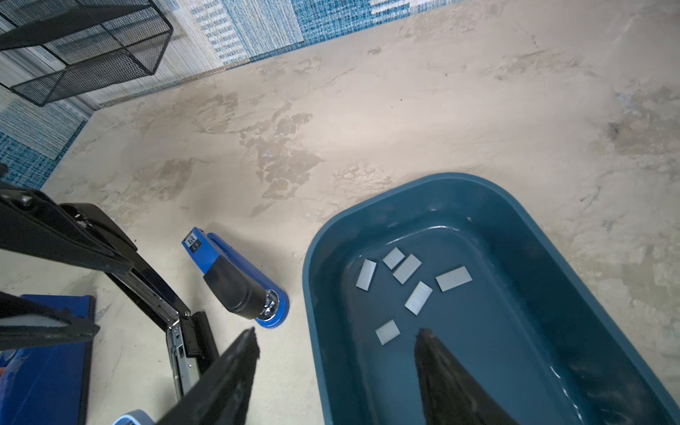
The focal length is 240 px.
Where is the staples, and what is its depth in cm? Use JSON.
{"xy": [418, 298], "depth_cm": 20.9}
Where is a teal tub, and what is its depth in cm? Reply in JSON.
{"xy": [574, 280], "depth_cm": 13.8}
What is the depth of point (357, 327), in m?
0.22
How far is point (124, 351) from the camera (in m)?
0.28
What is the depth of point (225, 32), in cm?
49.1
